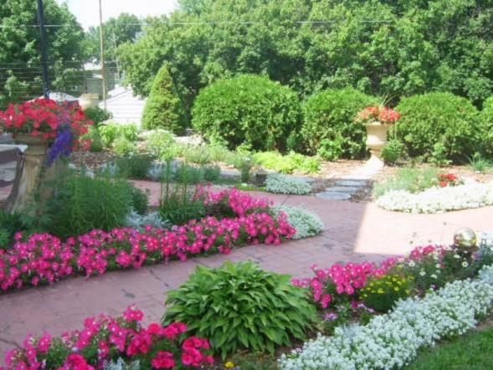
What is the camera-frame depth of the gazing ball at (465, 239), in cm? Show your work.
Edges: (453, 238), (477, 238)
Physical size across the line of sight ≈ 18.6 cm
Size in the image = 477 - 453 = 24 px
Focal length ≈ 530 px
Depth = focal length · physical size / size in the image = 530 · 18.6 / 24 = 410.8 cm
